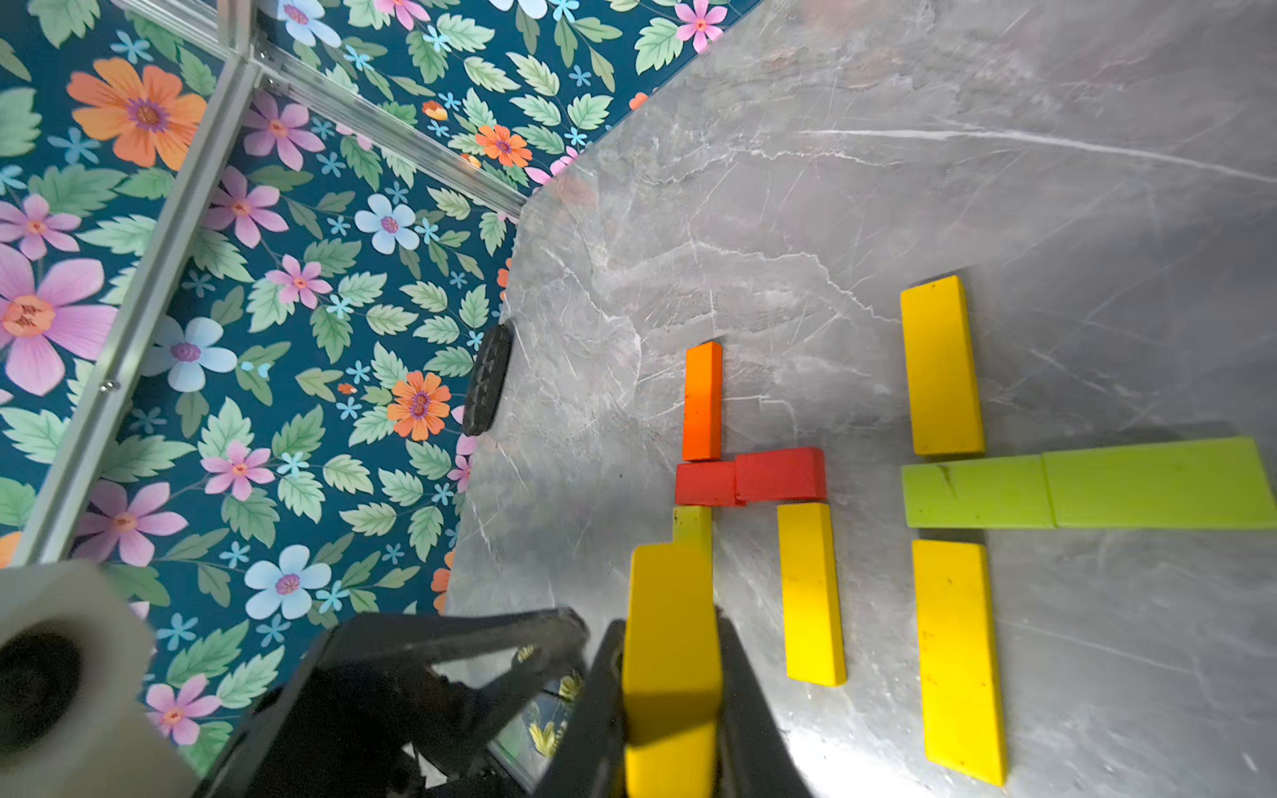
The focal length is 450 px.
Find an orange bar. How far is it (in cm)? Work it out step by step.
Pixel: (704, 402)
Edges: (701, 460), (704, 343)
Size in the image = sqrt((704 - 701)^2 + (460 - 343)^2) = 117 px
Real size ≈ 8.9 cm
Depth = focal length * real size / size in the image = 450 * 8.9 / 117 = 34.2 cm
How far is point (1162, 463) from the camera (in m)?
0.174
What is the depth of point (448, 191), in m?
0.779
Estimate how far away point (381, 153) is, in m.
0.715
